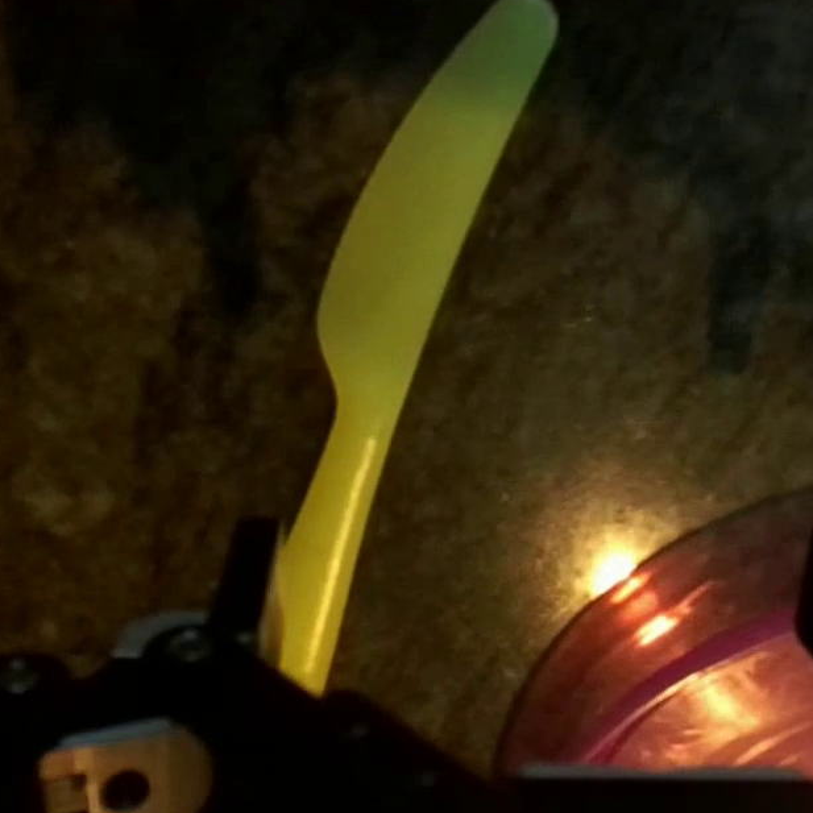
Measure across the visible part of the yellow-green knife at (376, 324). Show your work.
Physical size: about 2.3 cm
Endpoints: (318, 304), (424, 342)
Size in the image = sqrt((424 - 318)^2 + (342 - 304)^2) = 113 px
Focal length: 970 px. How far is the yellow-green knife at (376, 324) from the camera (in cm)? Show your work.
Distance from the camera = focal length * physical size / size in the image = 970 * 2.3 / 113 = 19.7 cm
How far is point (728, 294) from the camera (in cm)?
18.4
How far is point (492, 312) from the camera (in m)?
0.191
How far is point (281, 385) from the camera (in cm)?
20.2
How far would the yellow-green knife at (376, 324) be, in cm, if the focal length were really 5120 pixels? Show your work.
Distance from the camera = focal length * physical size / size in the image = 5120 * 2.3 / 113 = 104.2 cm
